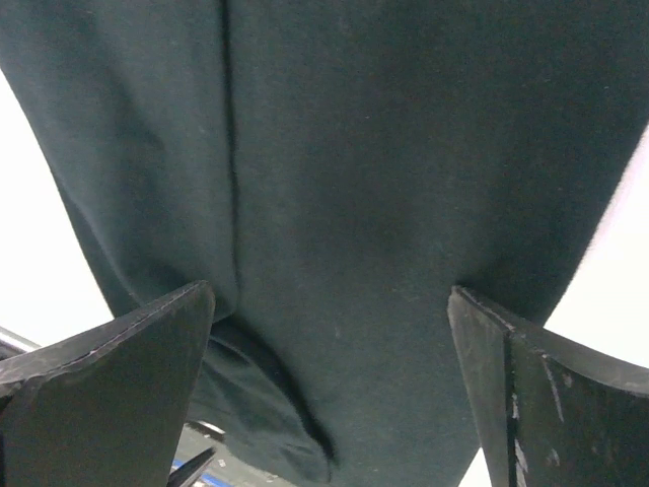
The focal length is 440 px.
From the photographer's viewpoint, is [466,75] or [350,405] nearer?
[466,75]

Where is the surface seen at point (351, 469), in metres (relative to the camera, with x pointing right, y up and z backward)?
(0.014, -0.119, -0.229)

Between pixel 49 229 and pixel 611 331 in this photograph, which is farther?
pixel 49 229

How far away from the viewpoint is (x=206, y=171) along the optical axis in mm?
165

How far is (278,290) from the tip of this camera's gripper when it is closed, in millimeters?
41

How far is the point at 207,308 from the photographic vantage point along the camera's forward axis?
14.6cm

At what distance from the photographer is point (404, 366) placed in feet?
0.551

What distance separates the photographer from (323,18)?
0.116 metres

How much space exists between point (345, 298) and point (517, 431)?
83 mm

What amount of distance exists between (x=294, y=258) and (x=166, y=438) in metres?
0.076

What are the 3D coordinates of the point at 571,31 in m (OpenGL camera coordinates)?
(0.055, 0.047, -0.093)

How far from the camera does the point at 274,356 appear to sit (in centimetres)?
20.8

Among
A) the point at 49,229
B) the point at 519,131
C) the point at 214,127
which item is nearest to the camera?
the point at 519,131

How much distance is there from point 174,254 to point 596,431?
7.08 inches

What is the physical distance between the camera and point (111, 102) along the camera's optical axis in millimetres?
171

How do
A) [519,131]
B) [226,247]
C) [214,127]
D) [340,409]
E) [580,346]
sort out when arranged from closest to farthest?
[580,346], [519,131], [214,127], [226,247], [340,409]

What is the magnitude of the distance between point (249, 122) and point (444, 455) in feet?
0.522

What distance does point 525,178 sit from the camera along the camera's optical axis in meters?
0.113

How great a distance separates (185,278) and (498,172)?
15.0 centimetres

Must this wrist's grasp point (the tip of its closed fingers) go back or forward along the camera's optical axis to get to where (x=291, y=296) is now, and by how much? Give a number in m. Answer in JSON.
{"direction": "forward", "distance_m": 0.032}

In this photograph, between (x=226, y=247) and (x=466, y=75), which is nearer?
(x=466, y=75)

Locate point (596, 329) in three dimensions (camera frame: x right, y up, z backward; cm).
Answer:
(8.5, -2.7, -12.9)

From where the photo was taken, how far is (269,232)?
0.552 ft

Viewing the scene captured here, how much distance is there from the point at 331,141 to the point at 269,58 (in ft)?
0.099

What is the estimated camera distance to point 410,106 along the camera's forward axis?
11.8 cm

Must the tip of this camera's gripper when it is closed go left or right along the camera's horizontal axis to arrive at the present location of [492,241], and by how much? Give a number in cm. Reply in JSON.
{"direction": "right", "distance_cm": 4.6}

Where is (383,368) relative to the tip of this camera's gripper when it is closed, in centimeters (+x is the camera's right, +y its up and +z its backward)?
(2.0, -3.3, -2.4)
